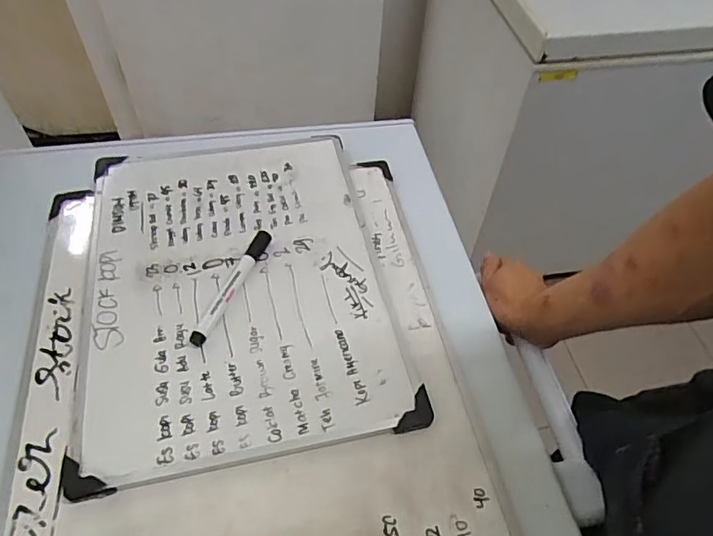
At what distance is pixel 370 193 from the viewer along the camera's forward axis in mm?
663

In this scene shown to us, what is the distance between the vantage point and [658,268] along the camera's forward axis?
396 millimetres

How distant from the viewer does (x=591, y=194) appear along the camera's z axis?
126.4 centimetres

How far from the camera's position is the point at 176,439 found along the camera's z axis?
0.459 meters

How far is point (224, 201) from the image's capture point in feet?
2.096

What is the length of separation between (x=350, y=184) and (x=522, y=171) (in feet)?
2.164

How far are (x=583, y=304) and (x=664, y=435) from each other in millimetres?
138

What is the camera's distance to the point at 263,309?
543 millimetres

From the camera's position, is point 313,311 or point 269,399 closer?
point 269,399

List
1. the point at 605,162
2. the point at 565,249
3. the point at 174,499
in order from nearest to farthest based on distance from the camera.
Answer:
1. the point at 174,499
2. the point at 605,162
3. the point at 565,249

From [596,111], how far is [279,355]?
0.920 metres

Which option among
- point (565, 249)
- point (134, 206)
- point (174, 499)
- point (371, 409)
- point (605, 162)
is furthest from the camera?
point (565, 249)

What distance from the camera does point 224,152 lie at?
0.693 meters

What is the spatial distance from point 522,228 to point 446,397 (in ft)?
2.929

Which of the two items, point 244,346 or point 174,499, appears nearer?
point 174,499

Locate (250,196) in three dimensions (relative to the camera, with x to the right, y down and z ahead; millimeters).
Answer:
(-128, -86, 645)

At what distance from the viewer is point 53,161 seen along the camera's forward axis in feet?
2.298

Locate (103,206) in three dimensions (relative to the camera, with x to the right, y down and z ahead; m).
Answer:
(-0.294, -0.071, 0.623)

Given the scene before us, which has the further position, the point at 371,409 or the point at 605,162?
the point at 605,162

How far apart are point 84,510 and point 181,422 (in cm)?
9.5

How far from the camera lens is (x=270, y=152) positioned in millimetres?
692

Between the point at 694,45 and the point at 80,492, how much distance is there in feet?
4.022

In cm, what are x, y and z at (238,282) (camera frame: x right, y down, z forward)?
(-12.2, 1.4, 55.2)
